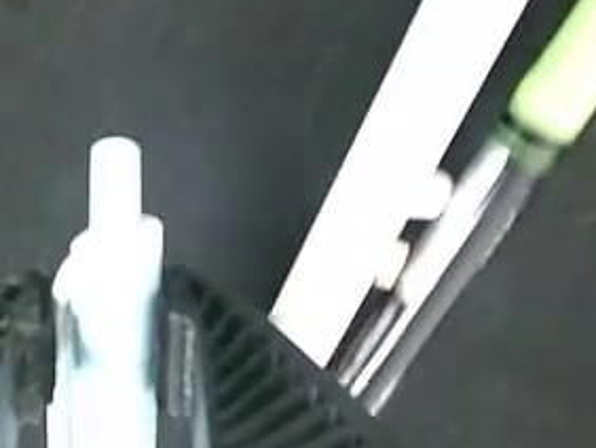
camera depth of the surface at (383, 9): 13.8cm
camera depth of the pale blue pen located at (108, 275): 11.8cm
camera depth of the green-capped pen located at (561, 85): 13.8cm
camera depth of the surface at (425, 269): 15.6cm
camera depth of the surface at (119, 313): 12.0cm
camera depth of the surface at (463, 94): 13.7cm
